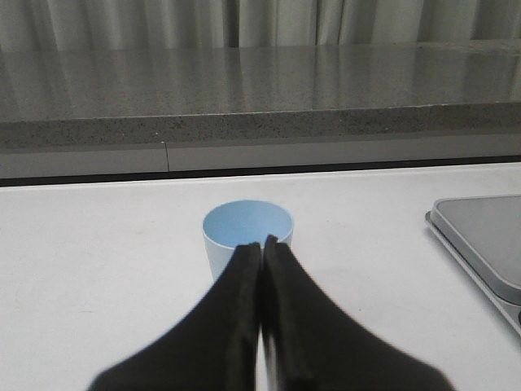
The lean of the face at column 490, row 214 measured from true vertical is 89°.
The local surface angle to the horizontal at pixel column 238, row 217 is 83°.
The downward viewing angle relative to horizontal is 29°.
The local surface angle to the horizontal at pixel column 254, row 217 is 80°.
